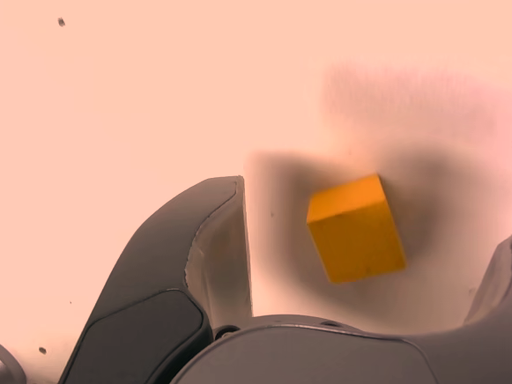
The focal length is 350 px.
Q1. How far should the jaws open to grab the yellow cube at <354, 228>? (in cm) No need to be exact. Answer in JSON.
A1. {"estimate_cm": 4}

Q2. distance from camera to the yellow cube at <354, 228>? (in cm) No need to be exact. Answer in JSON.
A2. {"estimate_cm": 18}

